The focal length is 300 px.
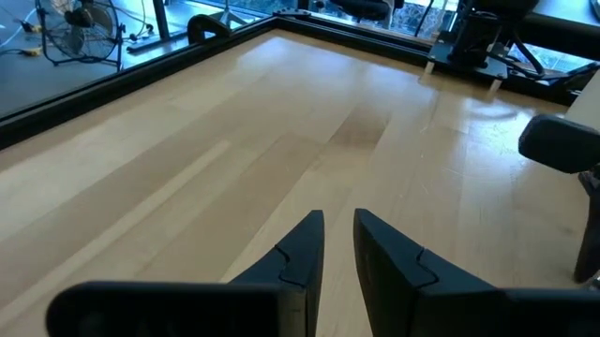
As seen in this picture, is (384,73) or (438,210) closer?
(438,210)

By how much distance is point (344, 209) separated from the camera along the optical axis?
260mm

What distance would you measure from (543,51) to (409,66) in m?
0.37

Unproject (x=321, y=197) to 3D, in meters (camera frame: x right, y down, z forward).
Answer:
(0.016, 0.022, 0.269)

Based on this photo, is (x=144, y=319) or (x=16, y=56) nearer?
(x=144, y=319)

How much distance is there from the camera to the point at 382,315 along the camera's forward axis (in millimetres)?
75

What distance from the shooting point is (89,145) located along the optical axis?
28.7 cm

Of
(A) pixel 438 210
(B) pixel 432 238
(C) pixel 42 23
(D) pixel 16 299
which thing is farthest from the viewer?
(C) pixel 42 23

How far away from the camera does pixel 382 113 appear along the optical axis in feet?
1.30

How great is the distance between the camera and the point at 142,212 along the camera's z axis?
9.24 inches

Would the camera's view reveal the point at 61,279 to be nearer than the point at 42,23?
Yes

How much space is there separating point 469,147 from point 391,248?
0.34 metres

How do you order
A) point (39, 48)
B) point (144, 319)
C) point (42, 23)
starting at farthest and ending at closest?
point (39, 48), point (42, 23), point (144, 319)

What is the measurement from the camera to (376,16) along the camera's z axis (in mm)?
2717

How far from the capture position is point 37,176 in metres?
0.25

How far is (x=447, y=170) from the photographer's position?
31.8 cm

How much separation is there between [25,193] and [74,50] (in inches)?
105.29

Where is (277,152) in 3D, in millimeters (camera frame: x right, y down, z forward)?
(-26, -20, 311)

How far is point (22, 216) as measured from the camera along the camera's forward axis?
0.22 metres

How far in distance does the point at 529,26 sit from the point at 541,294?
0.84 m

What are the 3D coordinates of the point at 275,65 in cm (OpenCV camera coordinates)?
(-4.4, -16.7, 47.8)

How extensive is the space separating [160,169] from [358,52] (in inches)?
17.02

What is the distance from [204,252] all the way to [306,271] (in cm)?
17.1
